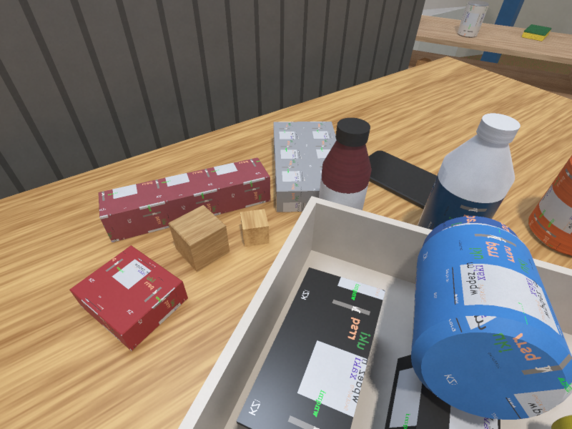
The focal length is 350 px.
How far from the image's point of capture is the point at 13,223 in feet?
1.39

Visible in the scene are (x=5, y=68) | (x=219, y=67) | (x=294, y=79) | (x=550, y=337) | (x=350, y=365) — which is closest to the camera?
(x=550, y=337)

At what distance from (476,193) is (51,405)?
1.314 feet

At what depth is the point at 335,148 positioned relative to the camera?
0.32 metres

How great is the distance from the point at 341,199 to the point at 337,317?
124mm

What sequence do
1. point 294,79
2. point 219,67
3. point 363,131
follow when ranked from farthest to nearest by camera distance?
point 294,79
point 219,67
point 363,131

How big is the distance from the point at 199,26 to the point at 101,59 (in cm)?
17.0

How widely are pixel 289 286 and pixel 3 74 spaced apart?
486mm

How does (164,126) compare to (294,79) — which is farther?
(294,79)

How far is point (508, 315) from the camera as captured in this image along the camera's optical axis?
18.2cm

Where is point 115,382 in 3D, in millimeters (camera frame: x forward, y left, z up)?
(289, 143, -141)

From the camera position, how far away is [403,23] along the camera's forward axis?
0.88 meters

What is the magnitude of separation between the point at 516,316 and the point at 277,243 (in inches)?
10.26

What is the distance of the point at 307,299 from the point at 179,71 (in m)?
0.51

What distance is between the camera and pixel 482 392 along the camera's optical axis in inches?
7.98

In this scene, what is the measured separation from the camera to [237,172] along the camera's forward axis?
1.428 ft

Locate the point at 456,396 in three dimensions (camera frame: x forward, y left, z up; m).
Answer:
(0.212, -0.104, -0.111)

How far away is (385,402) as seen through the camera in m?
0.28

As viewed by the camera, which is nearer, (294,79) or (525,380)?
(525,380)

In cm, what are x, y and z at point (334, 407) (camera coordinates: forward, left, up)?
(21.5, -3.0, -12.0)

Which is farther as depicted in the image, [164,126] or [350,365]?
[164,126]

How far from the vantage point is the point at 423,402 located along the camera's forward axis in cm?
22.5

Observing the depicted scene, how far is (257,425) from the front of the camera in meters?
0.21
